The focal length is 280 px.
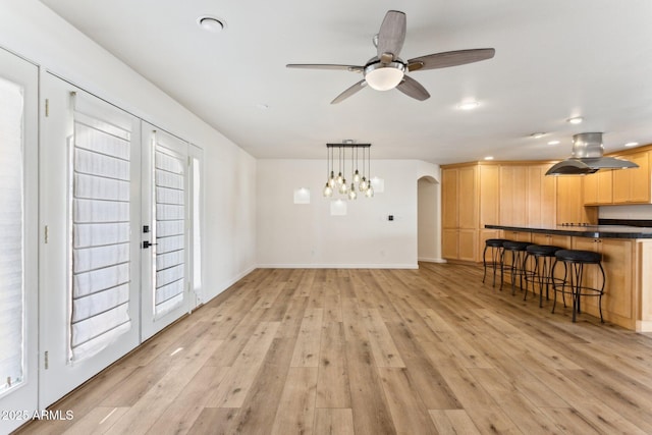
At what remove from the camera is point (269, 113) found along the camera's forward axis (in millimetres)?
3695

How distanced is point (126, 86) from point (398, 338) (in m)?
3.55

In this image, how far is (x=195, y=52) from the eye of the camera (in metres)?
2.31

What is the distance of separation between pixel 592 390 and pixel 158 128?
4442mm

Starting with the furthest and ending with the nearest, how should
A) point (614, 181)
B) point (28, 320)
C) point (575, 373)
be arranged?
point (614, 181), point (575, 373), point (28, 320)

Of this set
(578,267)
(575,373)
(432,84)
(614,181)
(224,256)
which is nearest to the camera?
(575,373)

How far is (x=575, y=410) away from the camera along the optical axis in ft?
5.99

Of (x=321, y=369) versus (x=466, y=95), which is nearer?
(x=321, y=369)

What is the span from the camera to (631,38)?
208cm

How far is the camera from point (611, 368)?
7.65 ft

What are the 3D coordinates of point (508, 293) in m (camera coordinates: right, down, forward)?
(3.00, 1.25, 4.59)

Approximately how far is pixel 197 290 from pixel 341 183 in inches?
112

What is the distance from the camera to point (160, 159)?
3.01m

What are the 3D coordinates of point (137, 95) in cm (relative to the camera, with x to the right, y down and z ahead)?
(-180, -117, 267)

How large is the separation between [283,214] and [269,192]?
65 centimetres

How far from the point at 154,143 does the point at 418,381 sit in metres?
3.30

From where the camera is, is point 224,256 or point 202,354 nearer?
point 202,354

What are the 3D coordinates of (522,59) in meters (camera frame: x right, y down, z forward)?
(1.68, -1.35, 2.40)

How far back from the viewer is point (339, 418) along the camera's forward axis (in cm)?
175

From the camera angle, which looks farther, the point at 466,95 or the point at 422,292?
the point at 422,292

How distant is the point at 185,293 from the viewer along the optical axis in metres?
3.56

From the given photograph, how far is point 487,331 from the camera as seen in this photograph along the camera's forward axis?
3.07 m

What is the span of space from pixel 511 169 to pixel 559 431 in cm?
654
